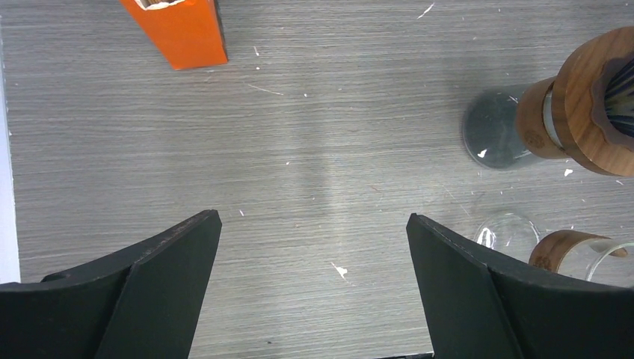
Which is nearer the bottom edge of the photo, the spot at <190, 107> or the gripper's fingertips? The gripper's fingertips.
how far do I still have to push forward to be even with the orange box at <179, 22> 15.2 cm.
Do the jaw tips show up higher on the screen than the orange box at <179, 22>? No.
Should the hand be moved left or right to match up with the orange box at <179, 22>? Left.
